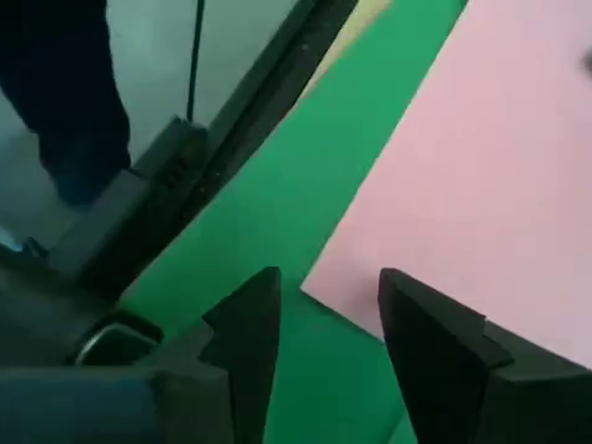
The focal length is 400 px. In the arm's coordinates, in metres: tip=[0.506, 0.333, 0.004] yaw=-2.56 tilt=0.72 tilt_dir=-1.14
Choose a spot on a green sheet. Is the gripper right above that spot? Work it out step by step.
Green sheet: pixel (267, 222)
Where the gripper would land: (331, 296)
Offset right in the image ≈ -0.019 m
Offset up in the image ≈ 0.021 m
Image right, in the arm's axes = (cos(yaw), sin(yaw)) = (cos(-2.56), sin(-2.56)) = (-0.836, -0.549)
Image up, in the arm's axes = (-sin(yaw), cos(yaw)) = (0.549, -0.836)
Move = offset right × image right + offset up × image up = -0.019 × (-0.836, -0.549) + 0.021 × (0.549, -0.836) = (0.027, -0.007) m
Target = tip + move = (0.506, 0.333) + (0.027, -0.007) = (0.533, 0.326) m
Length of the move = √(0.027² + (-0.007)²) = 0.028 m
Lined up (within 0.02 m)? 0.028 ≥ 0.02, so no
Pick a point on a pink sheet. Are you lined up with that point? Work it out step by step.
Pink sheet: pixel (522, 204)
Where the gripper would land: (331, 296)
Offset right in the image ≈ 0.070 m
Offset up in the image ≈ 0.034 m
Image right, in the arm's axes = (cos(yaw), sin(yaw)) = (cos(-2.56), sin(-2.56)) = (-0.836, -0.549)
Image up, in the arm's axes = (-sin(yaw), cos(yaw)) = (0.549, -0.836)
Move = offset right × image right + offset up × image up = 0.070 × (-0.836, -0.549) + 0.034 × (0.549, -0.836) = (-0.040, -0.067) m
Target = tip + move = (0.506, 0.333) + (-0.040, -0.067) = (0.466, 0.266) m
Length of the move = √((-0.040)² + (-0.067)²) = 0.078 m
Lined up (within 0.02 m)? 0.078 ≥ 0.02, so no
